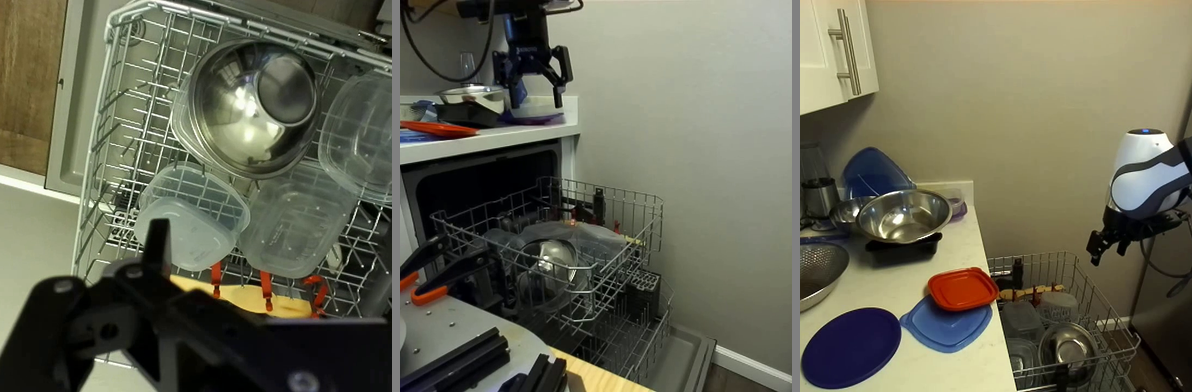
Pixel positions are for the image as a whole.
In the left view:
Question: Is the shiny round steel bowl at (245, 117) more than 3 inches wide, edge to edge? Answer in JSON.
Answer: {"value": true}

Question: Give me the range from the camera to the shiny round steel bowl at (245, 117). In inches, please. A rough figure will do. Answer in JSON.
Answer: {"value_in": 19}

